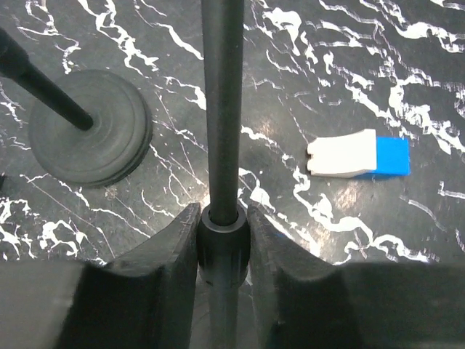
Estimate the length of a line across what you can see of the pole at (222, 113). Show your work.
True size ≈ 1.1 cm
Endpoints: (206, 113), (240, 113)
Size in pixels = 240 − 206 = 34 px
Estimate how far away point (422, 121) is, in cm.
28.6
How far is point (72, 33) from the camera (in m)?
0.295
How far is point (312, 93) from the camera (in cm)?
28.9
